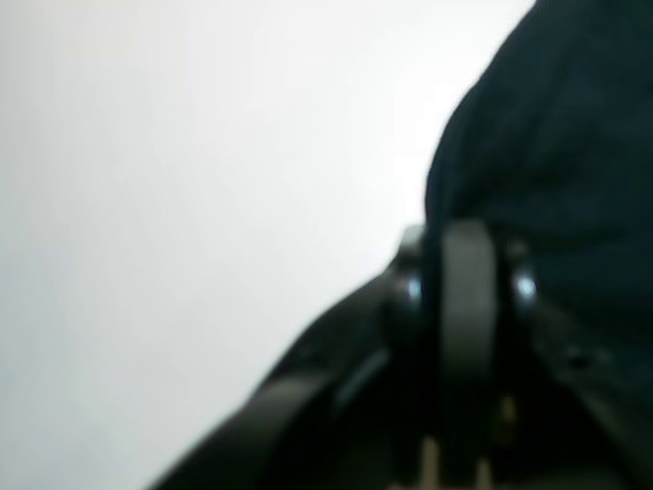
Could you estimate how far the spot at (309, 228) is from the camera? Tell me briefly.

18.9 centimetres or so.

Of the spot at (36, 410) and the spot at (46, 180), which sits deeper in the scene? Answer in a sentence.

The spot at (46, 180) is further away.

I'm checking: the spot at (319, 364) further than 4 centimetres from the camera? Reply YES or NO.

YES

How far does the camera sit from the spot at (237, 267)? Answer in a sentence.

It's 18.8 centimetres away.

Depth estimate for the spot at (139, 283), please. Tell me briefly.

About 19.1 centimetres from the camera.

